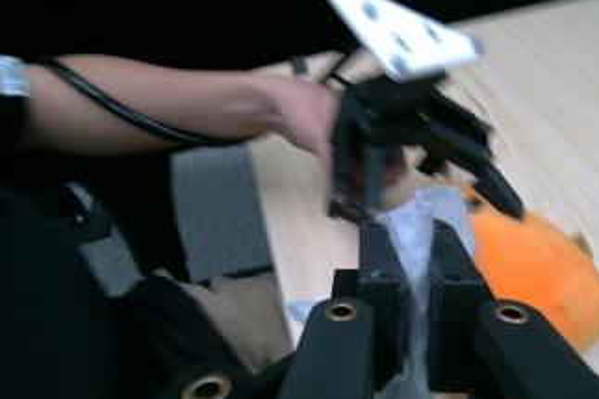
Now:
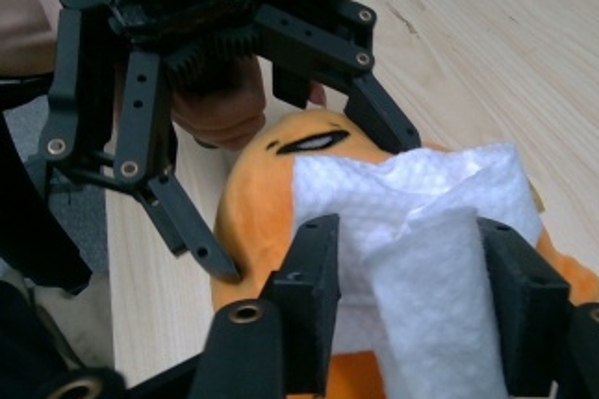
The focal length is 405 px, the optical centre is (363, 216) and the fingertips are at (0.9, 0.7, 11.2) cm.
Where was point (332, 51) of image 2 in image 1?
[472, 150]
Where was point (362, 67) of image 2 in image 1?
[485, 159]
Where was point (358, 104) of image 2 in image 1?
[485, 183]
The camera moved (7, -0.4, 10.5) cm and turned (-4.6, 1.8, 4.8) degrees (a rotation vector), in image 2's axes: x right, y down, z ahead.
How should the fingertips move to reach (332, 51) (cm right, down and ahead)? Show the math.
Same point in image 1: (472, 150)
Lens distortion: small
Corrected for the turn = (472, 150) rotated by (4.6, -1.8, -4.8) degrees = (453, 108)
Disparity in x = 453 - 332 = 121 px
Pixels from centre = 453 - 363 = 90 px
Depth = (focal length * move right - pixels from centre * move ahead) / disparity = (405 * 7 - 90 * 10.5) / 121 = (2835 - 945) / 121 = 1890 / 121 = 15.6 cm
Right of the camera = (x - centre x) * depth / focal length = (332 - 363) * 15.6 / 405 = -1.2 cm
Down from the camera = (y - centre y) * depth / focal length = (51 - 216) * 15.6 / 405 = -6.4 cm
Offset = (right, down, depth) - fingertips = (-1.2, -6.4, 15.6) - (0.9, 0.7, 11.2) = (-2.1, -7.1, 4.4) cm
Is that point where the fingertips would close? no
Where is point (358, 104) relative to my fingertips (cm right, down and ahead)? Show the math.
Same point in image 1: (485, 183)
Lens distortion: small
Corrected for the turn = (485, 183) rotated by (4.6, -1.8, -4.8) degrees = (468, 141)
Disparity in x = 468 - 358 = 110 px
Pixels from centre = 468 - 363 = 105 px
Depth = (focal length * move right - pixels from centre * move ahead) / disparity = (405 * 7 - 105 * 10.5) / 110 = (2835 - 1102.5) / 110 = 1732.5 / 110 = 15.8 cm
Right of the camera = (x - centre x) * depth / focal length = (358 - 363) * 15.8 / 405 = -0.2 cm
Down from the camera = (y - centre y) * depth / focal length = (104 - 216) * 15.8 / 405 = -4.4 cm
Offset = (right, down, depth) - fingertips = (-0.2, -4.4, 15.8) - (0.9, 0.7, 11.2) = (-1.1, -5.1, 4.6) cm
Is that point where the fingertips would close? no
